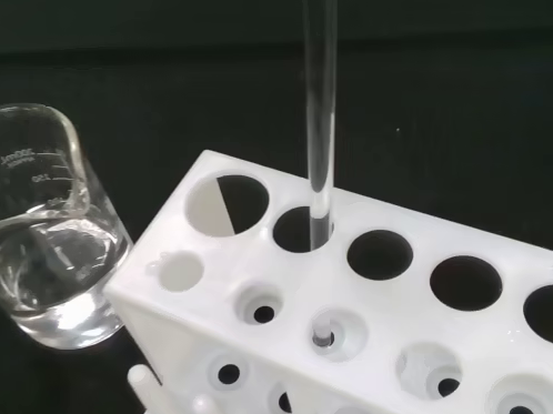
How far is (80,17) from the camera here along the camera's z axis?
0.49m

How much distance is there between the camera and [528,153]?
0.35 metres

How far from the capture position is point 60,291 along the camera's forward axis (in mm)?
284

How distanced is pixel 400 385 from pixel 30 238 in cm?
15.0

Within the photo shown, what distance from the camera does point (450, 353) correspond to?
198mm

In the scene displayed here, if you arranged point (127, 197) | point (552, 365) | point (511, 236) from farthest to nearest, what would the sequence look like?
point (127, 197) > point (511, 236) > point (552, 365)

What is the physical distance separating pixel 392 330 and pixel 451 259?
0.108 feet

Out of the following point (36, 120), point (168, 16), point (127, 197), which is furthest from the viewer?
point (168, 16)

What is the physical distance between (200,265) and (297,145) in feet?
0.53

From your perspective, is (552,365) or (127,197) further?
(127,197)

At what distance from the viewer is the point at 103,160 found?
39.4 cm

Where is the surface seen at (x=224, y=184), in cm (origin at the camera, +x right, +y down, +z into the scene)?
(-2.0, -0.9, 26.5)

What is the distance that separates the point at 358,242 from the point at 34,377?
0.17 metres

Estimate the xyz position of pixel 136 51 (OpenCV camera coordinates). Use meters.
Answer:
(-0.093, -0.103, 0.454)

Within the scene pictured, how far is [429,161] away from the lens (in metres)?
0.36

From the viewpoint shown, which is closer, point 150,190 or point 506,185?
point 506,185

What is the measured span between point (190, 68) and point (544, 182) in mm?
223

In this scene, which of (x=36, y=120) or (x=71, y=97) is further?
(x=71, y=97)

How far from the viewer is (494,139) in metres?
0.36

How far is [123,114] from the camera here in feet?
1.37

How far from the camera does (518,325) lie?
20.0cm

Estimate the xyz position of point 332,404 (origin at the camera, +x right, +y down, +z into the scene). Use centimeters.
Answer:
(1.8, 6.3, 21.6)

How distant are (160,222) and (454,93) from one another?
213mm
